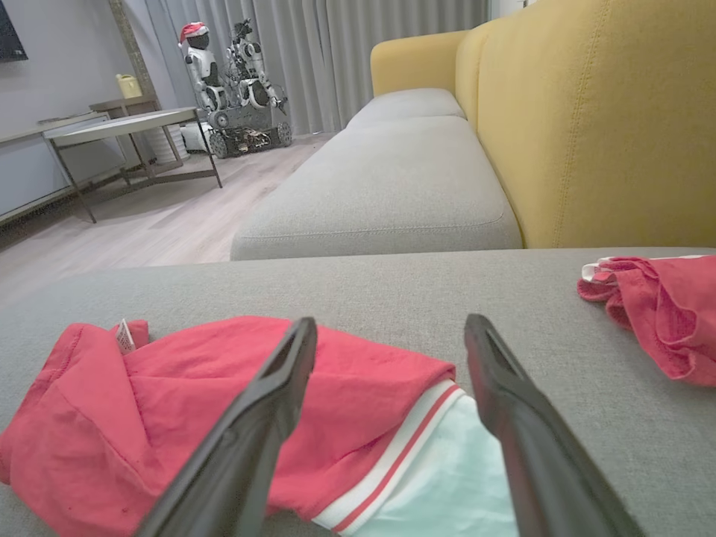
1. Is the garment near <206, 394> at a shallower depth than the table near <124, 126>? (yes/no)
yes
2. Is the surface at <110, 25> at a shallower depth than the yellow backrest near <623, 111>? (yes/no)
no
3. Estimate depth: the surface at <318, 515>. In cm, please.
It's about 17.1 cm away.
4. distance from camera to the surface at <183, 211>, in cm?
212.1 cm.
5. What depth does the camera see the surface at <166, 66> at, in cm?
382.2 cm from the camera.
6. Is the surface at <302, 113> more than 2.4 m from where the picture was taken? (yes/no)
yes
